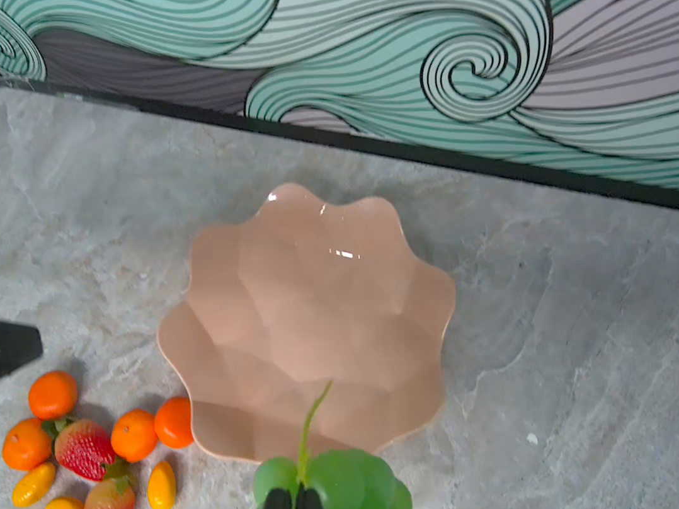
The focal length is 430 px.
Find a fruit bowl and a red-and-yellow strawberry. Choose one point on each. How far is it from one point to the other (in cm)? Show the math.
Fruit bowl: pixel (313, 302), depth ~ 43.8 cm
Red-and-yellow strawberry: pixel (111, 499), depth ~ 35.3 cm
Offset in the image plane ~ 22.7 cm
Depth offset = 43.8 - 35.3 = 8.5 cm
Distance = sqrt(offset in the image plane**2 + depth offset**2) = sqrt(22.7**2 + 8.5**2) = 24.2 cm
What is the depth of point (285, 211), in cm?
43.3
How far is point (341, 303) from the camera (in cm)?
42.9
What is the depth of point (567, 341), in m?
0.391
